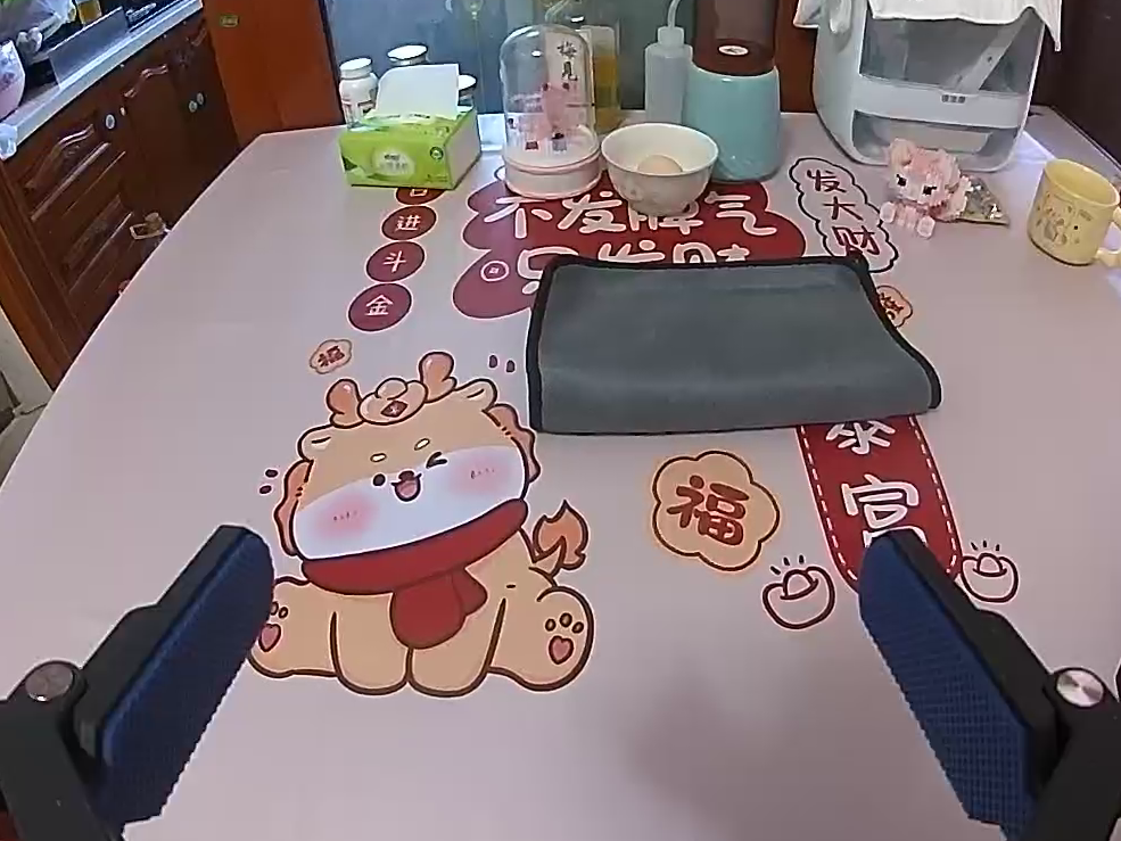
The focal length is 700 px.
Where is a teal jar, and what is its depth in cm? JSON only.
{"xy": [735, 106], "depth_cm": 66.6}
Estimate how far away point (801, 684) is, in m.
0.332
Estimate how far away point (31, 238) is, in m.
1.148
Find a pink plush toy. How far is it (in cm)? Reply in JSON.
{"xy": [925, 178], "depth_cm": 61.5}
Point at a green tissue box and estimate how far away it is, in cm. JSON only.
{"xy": [406, 147], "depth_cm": 71.6}
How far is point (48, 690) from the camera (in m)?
0.060
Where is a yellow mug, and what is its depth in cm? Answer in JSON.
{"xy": [1077, 203], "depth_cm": 55.0}
